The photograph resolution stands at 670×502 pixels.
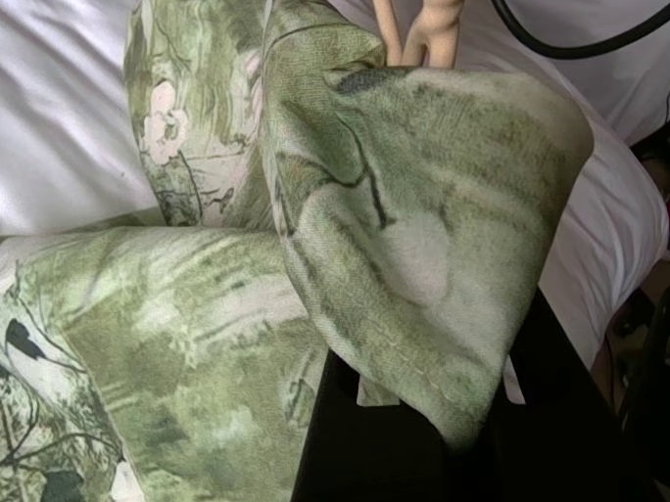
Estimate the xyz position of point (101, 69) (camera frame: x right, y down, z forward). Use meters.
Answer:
(-0.155, -0.121, 0.427)

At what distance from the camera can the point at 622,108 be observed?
112.5 cm

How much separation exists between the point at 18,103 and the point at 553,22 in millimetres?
988

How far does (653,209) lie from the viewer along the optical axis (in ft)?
2.102

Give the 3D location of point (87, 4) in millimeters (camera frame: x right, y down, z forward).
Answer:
(-167, -167, 433)

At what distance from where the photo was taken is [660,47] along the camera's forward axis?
41.14 inches

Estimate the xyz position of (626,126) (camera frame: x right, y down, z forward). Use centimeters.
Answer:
(54.6, -23.4, 115.9)

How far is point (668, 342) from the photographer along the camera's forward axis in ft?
1.732

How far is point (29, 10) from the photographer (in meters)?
0.424

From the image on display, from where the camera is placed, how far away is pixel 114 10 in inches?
17.15

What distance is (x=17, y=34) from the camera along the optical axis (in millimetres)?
416

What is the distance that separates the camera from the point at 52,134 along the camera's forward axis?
398 mm

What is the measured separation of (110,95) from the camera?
1.382 feet
